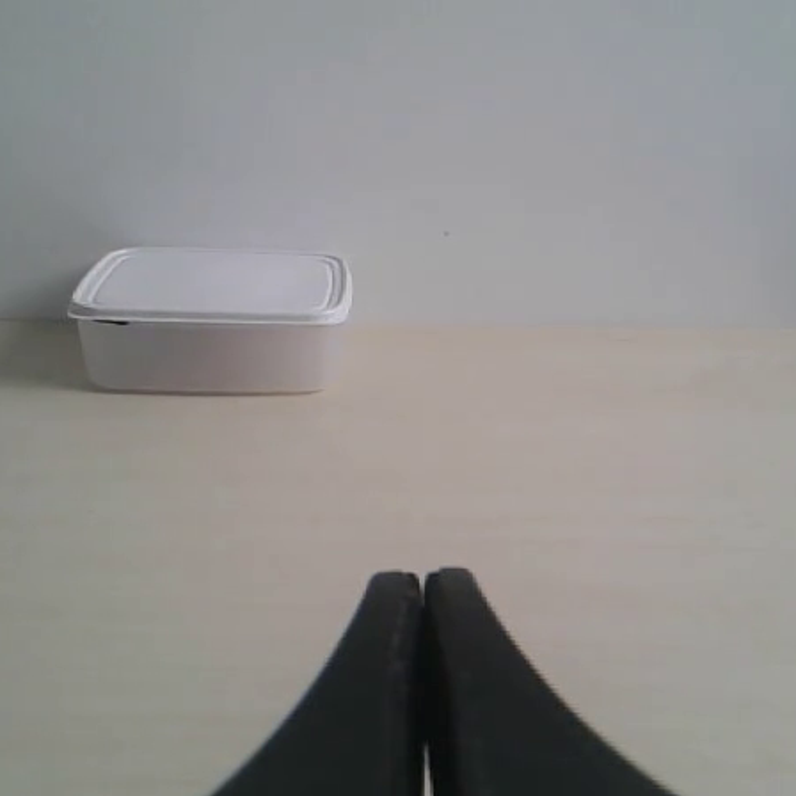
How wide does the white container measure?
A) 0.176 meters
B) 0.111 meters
A
